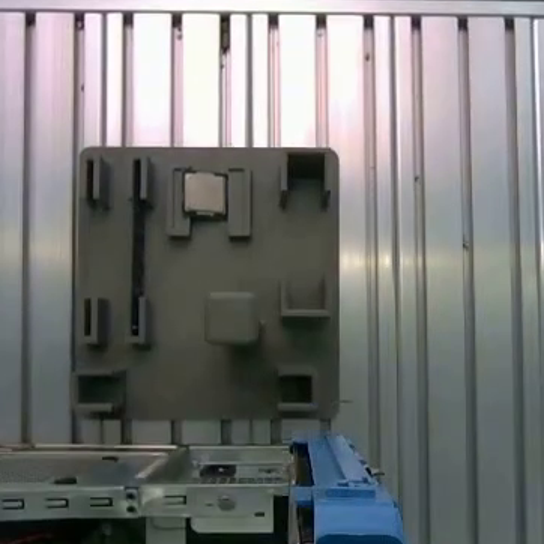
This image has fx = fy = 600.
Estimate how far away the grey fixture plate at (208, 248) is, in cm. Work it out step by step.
Actual span ≈ 21.5 cm
Edge pixels: (205, 418), (208, 149)
Apparent span = sqrt((208 - 205)^2 + (418 - 149)^2) = 269 px
Depth = focal length * actual span / apparent span = 600 * 21.5 / 269 = 48.0 cm
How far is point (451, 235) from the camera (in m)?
0.490
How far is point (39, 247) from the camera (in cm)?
47.7
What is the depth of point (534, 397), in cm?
48.8
